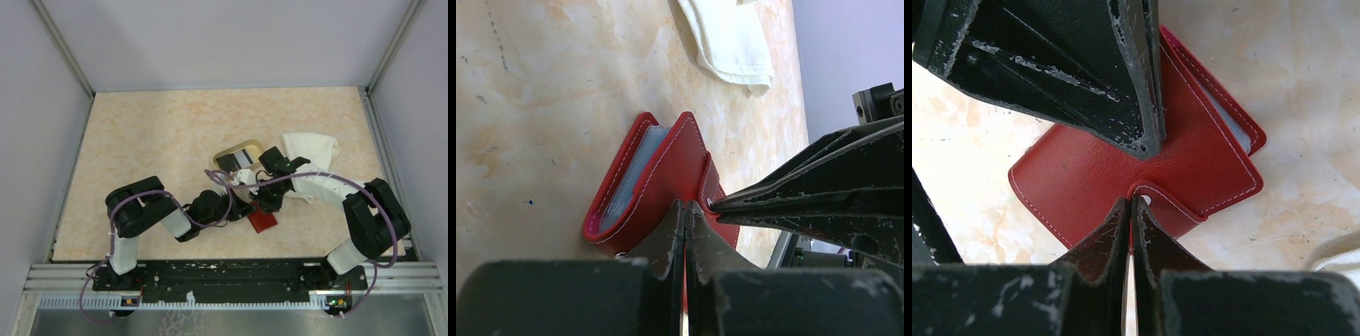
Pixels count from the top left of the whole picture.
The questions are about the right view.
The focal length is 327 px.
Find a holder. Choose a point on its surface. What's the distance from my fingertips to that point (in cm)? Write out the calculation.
Where the fingertips would meet: pixel (1131, 203), depth ≈ 14.9 cm
Holder: pixel (1122, 171), depth ≈ 15.0 cm
Forward = object depth − fingertip depth = 15.0 − 14.9 = 0.1 cm
Right of the fingertips ≈ -0.4 cm
Down from the fingertips ≈ -1.4 cm
Distance = √(forward² + right² + down²) = √(0.1² + (-0.4)² + (-1.4)²) = 1.5 cm
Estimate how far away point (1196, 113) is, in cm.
13.3
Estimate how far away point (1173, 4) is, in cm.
13.5
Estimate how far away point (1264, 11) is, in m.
0.13
